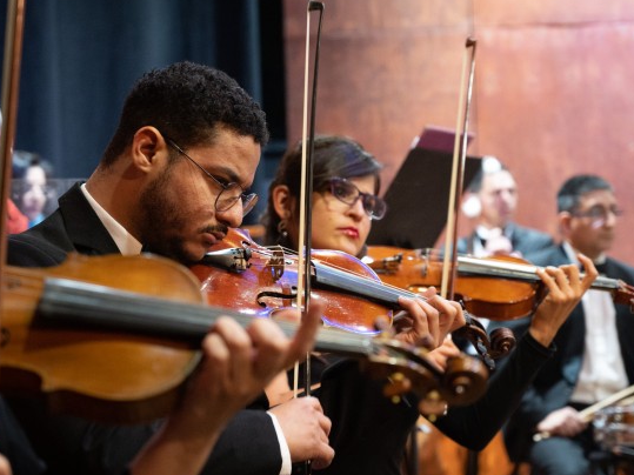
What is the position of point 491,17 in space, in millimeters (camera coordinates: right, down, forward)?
(954, -1209, 6155)

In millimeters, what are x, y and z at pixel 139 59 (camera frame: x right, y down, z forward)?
(-895, -899, 5685)

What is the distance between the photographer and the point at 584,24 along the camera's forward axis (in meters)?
6.16

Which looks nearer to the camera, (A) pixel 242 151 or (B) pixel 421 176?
(A) pixel 242 151

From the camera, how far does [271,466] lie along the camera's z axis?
1.56 meters

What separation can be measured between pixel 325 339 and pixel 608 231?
362 centimetres

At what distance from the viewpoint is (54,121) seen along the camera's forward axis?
18.2 feet

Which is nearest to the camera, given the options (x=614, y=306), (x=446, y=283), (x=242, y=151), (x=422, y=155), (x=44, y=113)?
(x=242, y=151)

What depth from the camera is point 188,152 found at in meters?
2.02

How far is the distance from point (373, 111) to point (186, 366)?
4984 millimetres

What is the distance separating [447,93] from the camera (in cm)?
610

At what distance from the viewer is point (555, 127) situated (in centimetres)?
615

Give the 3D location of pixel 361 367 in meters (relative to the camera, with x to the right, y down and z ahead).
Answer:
(0.05, 0.15, 1.31)

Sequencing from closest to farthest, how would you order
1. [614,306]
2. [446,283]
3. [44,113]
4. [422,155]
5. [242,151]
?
[242,151]
[446,283]
[422,155]
[614,306]
[44,113]

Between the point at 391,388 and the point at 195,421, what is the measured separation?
0.72 ft

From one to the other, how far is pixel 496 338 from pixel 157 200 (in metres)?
0.82

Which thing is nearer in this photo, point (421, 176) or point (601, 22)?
point (421, 176)

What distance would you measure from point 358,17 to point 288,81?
52 centimetres

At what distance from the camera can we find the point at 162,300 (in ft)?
4.02

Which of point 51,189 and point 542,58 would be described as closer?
point 51,189

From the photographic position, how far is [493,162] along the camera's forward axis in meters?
5.68

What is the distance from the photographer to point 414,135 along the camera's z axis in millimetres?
6052

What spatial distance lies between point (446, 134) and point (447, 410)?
43.0 inches
